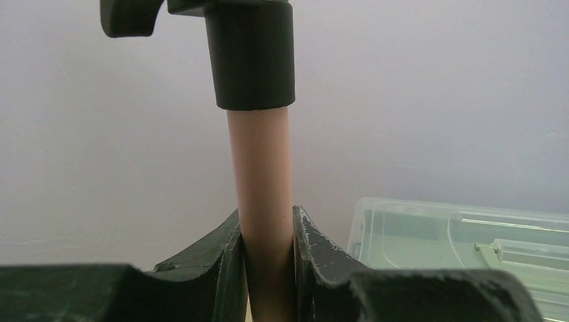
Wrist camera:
<question>If I'm looking through this camera, how far away is the point at (68, 232)? Use a full sentence.</question>
<answer>The range from the camera to the point at (68, 232) is 0.320 meters.</answer>
<question>Guess how far the point at (347, 88) is from the lens. Use a full sentence.</question>
<answer>Along the camera's viewing axis, the point at (347, 88) is 0.470 meters out.</answer>
<question>Which one is farther, camera-wise: the point at (74, 34) or the point at (403, 218)? Use a full sentence.</question>
<answer>Comparing the point at (403, 218) and the point at (74, 34), the more distant object is the point at (403, 218).</answer>
<question>Please determine how far apart the point at (172, 72) and the point at (403, 218) are. Use a full sentence.</question>
<answer>The distance of the point at (172, 72) from the point at (403, 218) is about 0.384 meters.</answer>
<question>Which is closer to the camera if you compare the point at (84, 133) and the point at (172, 72)? Use a full sentence.</question>
<answer>Comparing the point at (84, 133) with the point at (172, 72), the nearer to the camera is the point at (84, 133).</answer>
<question>what is distance between the point at (121, 235) and the point at (84, 133)
Use a full sentence.</question>
<answer>The point at (121, 235) and the point at (84, 133) are 0.138 meters apart.</answer>
<question>In three-dimensional space, how far apart are the point at (68, 232) and the point at (347, 88)? Use a full sentence.</question>
<answer>The segment joining the point at (68, 232) and the point at (347, 88) has a length of 0.422 meters.</answer>
